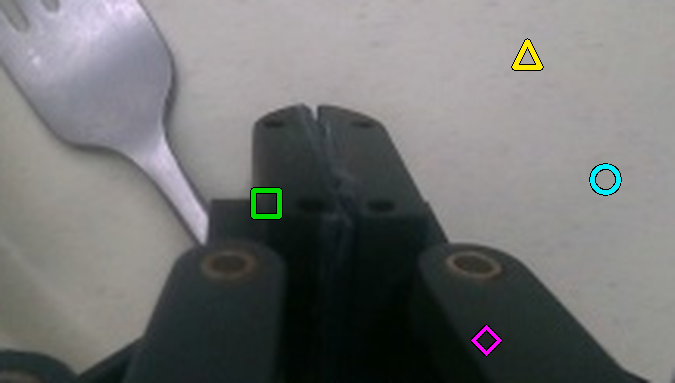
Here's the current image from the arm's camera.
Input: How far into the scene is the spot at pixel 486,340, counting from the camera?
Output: approximately 6.8cm
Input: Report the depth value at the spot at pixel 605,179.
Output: approximately 11.6cm
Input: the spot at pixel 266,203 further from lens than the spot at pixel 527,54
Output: no
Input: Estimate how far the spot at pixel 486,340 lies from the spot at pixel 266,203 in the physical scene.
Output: approximately 3.1cm
